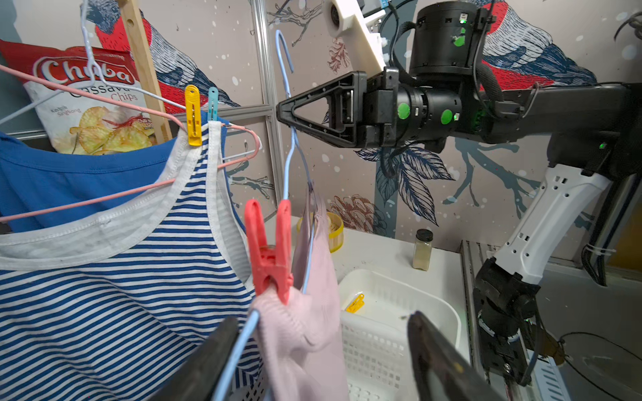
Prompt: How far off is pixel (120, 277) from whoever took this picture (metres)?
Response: 0.257

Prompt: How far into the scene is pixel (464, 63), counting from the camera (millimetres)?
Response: 232

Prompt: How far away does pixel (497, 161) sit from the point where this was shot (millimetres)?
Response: 642

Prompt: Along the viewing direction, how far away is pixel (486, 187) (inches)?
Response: 26.6

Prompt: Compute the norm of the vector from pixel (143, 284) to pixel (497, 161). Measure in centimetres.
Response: 82.9

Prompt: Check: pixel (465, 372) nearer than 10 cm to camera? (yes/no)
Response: yes

